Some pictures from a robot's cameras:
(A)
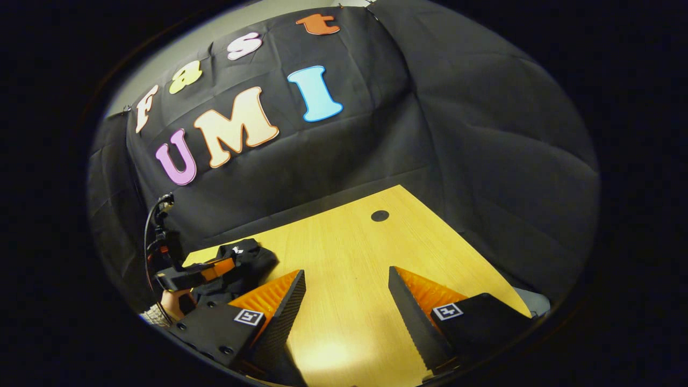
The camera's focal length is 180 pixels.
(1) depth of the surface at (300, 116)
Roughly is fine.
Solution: approximately 62 cm
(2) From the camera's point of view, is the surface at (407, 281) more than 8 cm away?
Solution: yes
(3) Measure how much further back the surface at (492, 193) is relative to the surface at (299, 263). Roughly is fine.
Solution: approximately 11 cm
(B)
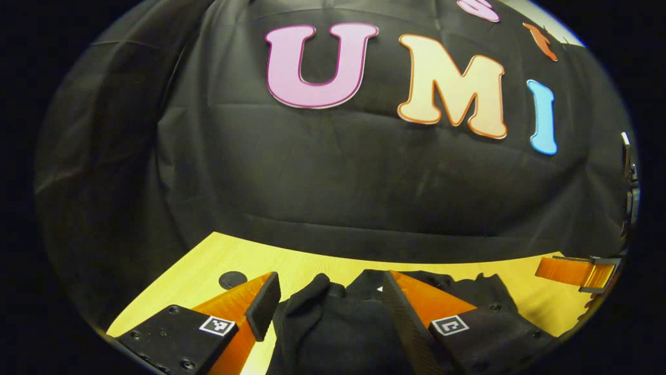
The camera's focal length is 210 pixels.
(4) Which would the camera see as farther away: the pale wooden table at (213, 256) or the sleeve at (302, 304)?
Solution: the pale wooden table
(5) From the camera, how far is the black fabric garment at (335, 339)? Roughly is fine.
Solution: approximately 19 cm
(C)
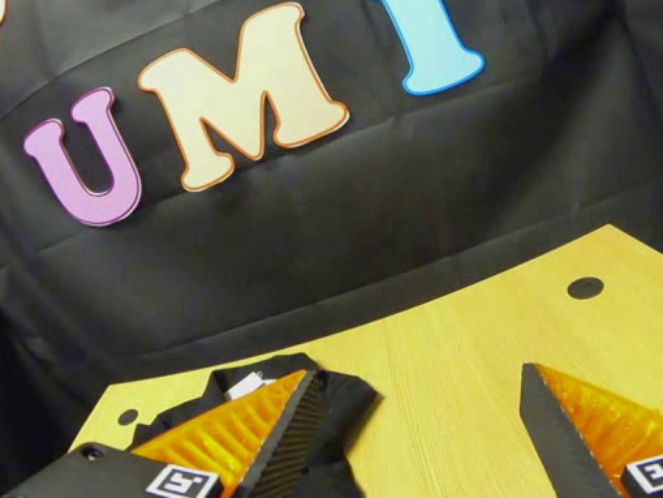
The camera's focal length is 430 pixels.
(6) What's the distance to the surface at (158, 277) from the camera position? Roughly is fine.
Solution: approximately 90 cm
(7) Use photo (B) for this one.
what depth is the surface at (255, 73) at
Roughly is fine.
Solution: approximately 43 cm
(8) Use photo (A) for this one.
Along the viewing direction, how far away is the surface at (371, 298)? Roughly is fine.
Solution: approximately 28 cm
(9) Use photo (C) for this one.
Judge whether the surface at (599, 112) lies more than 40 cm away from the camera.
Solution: yes
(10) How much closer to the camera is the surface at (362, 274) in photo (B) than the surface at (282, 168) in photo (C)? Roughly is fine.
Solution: 50 cm
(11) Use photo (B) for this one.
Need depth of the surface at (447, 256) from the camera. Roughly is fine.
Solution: approximately 50 cm
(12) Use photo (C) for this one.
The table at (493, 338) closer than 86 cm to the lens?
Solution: yes
